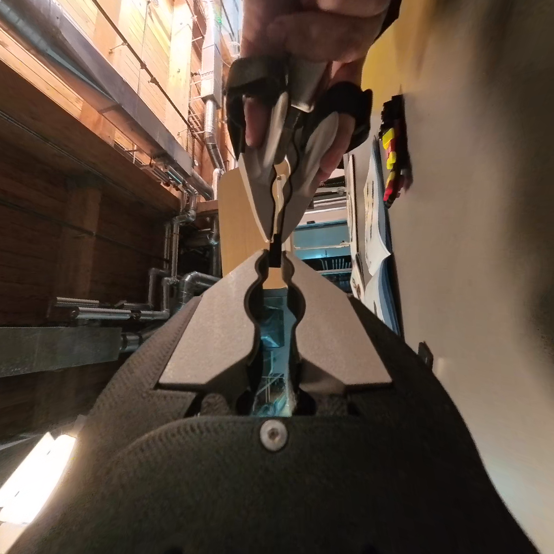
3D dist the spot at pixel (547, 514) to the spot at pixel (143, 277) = 3854 mm
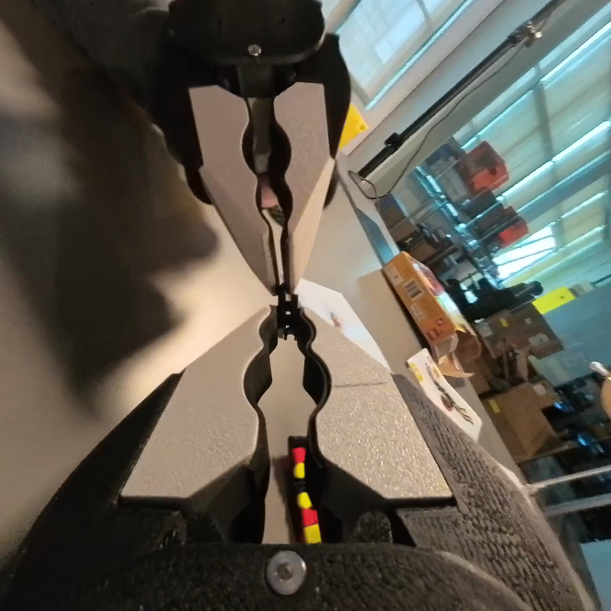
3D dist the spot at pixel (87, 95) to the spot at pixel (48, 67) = 24 mm
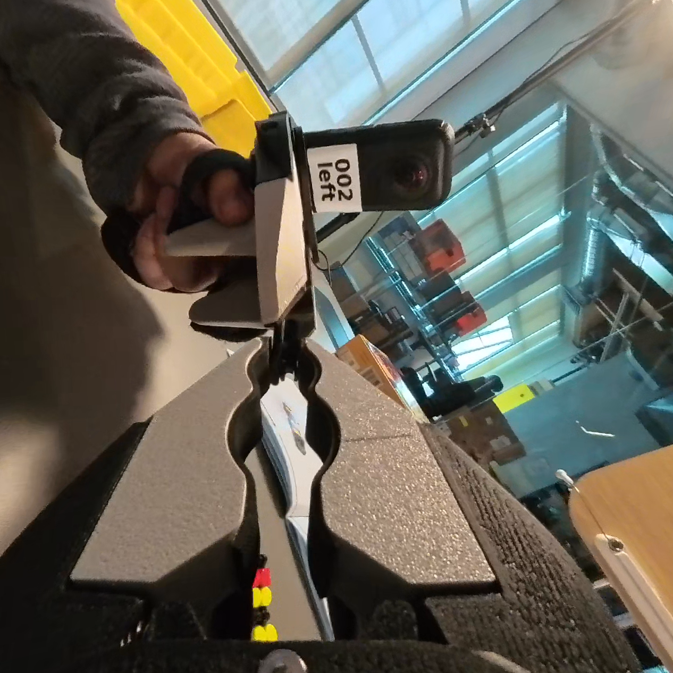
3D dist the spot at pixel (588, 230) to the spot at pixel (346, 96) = 3181 mm
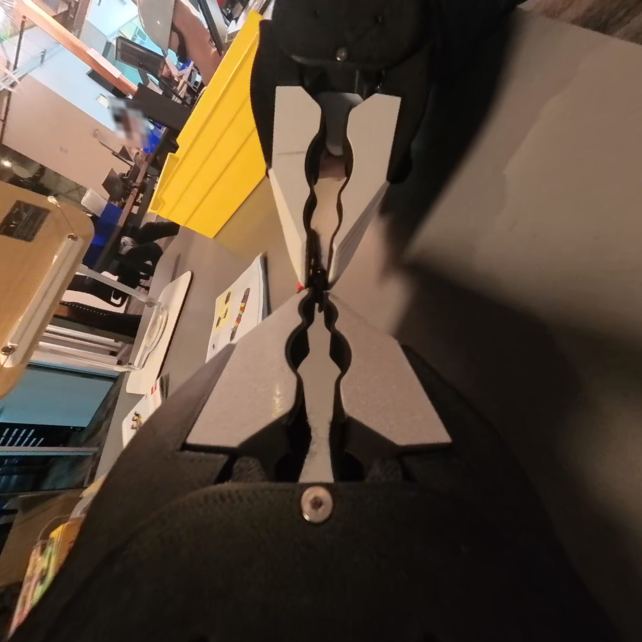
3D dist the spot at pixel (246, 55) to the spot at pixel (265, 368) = 380 mm
